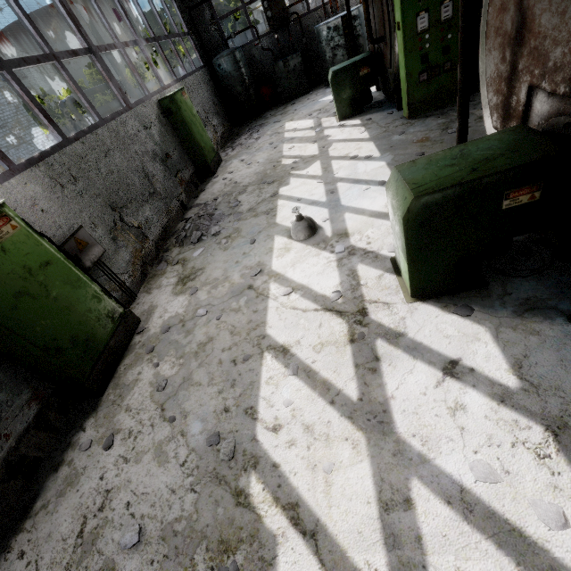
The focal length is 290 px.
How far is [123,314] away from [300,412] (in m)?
3.55

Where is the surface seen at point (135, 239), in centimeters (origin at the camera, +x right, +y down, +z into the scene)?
(-324, -99, 615)

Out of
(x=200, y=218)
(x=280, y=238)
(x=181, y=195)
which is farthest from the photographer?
(x=181, y=195)

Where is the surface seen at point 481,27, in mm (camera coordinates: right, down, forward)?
(2276, -3002, 3318)

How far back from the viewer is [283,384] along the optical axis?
3.19 metres

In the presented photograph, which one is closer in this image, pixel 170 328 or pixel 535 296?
pixel 535 296

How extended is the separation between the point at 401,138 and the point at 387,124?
120 cm

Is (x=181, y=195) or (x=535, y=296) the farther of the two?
(x=181, y=195)

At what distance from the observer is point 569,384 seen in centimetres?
227

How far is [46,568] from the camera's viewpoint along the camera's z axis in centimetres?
271

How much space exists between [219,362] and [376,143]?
619 cm

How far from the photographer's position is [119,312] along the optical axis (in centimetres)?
475

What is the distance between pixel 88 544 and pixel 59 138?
6.02 m

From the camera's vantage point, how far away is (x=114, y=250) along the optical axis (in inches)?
219

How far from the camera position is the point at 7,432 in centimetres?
339

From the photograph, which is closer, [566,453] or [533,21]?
[566,453]

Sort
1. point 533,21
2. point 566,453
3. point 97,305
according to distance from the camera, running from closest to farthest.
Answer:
point 566,453 → point 533,21 → point 97,305

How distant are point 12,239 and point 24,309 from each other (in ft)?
2.88

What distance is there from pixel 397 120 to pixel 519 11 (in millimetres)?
5037

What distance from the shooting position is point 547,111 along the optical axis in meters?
2.67

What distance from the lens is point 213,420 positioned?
125 inches

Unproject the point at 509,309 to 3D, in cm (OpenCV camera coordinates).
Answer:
(225, 24, 287)

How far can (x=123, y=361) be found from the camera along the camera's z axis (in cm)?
448
